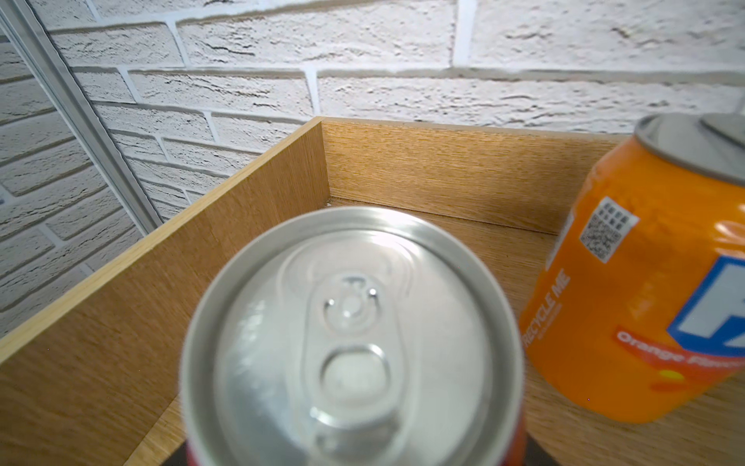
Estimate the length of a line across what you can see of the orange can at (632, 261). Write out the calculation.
Real span ~ 11.2 cm
Edges: (632, 136), (632, 422)
Span in pixels = 422 - 136 = 286 px
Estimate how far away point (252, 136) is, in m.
0.343
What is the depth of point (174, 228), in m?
0.134
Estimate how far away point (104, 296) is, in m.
0.109
